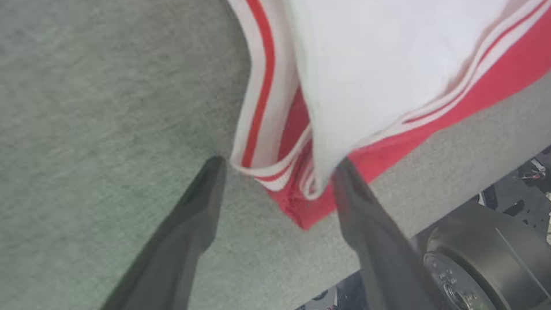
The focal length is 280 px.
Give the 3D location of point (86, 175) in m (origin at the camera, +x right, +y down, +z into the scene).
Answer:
(-0.066, 0.007, 0.101)

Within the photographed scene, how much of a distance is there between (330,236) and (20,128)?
0.420 feet

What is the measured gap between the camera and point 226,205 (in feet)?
0.386

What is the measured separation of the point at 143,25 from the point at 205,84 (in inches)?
1.03

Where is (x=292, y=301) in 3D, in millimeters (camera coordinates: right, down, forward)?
(9, 76, 148)

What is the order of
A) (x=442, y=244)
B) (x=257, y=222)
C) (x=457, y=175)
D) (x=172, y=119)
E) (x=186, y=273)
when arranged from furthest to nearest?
1. (x=442, y=244)
2. (x=457, y=175)
3. (x=257, y=222)
4. (x=172, y=119)
5. (x=186, y=273)

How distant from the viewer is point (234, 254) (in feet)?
0.418

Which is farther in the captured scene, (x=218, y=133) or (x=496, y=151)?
(x=496, y=151)

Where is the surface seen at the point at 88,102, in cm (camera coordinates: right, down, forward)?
(-6.1, -1.7, 9.3)

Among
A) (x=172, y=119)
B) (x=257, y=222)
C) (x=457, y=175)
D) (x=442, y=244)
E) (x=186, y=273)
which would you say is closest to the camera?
(x=186, y=273)

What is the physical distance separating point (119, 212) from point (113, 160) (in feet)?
0.067

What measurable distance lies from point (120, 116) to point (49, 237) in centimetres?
5.3

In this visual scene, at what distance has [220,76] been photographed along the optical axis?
10.0cm

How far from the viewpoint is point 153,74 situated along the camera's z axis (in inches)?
3.73

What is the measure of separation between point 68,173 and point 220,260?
0.222 feet

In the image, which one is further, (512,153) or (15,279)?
(512,153)

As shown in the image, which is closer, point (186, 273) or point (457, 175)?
point (186, 273)

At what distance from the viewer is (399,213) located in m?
0.148

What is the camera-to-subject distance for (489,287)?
0.303 meters

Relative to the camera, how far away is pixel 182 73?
0.317 ft

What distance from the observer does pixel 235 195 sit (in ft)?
0.384

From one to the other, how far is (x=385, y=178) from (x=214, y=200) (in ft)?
0.287

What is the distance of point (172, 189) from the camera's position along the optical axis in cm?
10.9
